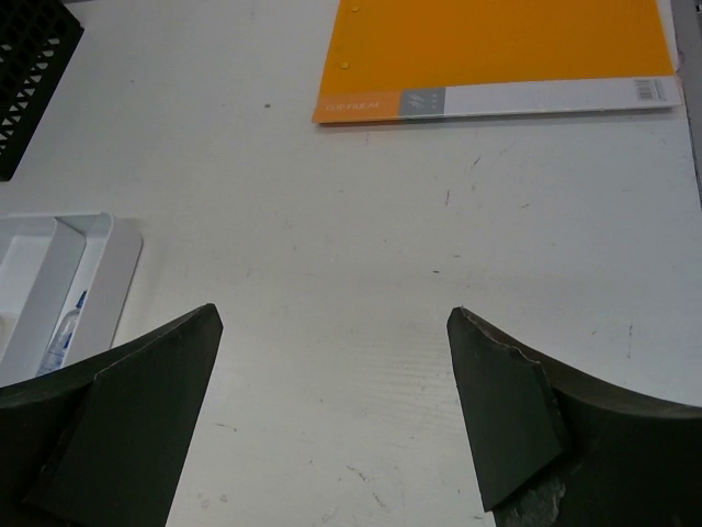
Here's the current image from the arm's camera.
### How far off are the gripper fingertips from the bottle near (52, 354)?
374 millimeters

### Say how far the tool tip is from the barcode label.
370 millimeters

